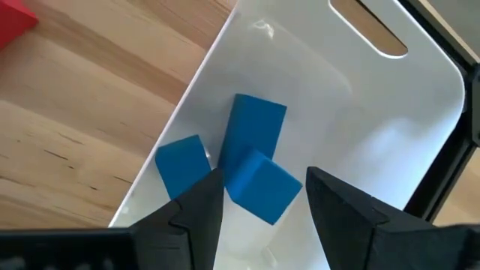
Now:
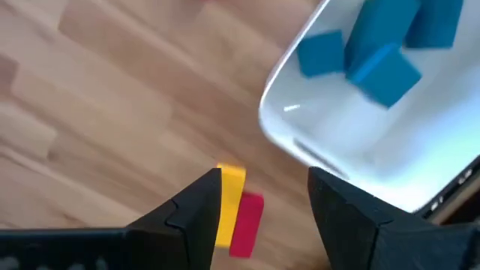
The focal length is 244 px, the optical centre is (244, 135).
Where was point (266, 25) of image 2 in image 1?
[116, 129]
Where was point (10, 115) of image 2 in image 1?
out of view
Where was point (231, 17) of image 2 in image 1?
[64, 125]
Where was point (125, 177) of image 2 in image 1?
out of view
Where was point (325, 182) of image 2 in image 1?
on the gripper
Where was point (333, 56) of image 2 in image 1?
[197, 169]
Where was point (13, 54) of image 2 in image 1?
out of view
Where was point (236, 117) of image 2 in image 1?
hidden
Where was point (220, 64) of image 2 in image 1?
[58, 182]
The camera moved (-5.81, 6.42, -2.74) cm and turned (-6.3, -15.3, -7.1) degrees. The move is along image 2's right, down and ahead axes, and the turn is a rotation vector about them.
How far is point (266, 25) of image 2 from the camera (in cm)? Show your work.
Same point in image 1: (116, 129)
Lens distortion: small
Without the rotation = (116, 129) rotated by (6.3, 15.3, 7.1) degrees = (193, 93)
Disparity in x = 193 - 266 = -73 px
Pixels from centre = 193 - 244 = -51 px
Depth = (focal length * move right - pixels from centre * move ahead) / disparity = (244 * (-5.81) - (-51) * (-2.74)) / (-73) = (-1417.64 - 139.74) / (-73) = -1557.38 / (-73) = 21.3 cm
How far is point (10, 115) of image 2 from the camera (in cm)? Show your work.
Same point in image 1: out of view, so can't triangulate
Depth by eye ~ 23.4 cm
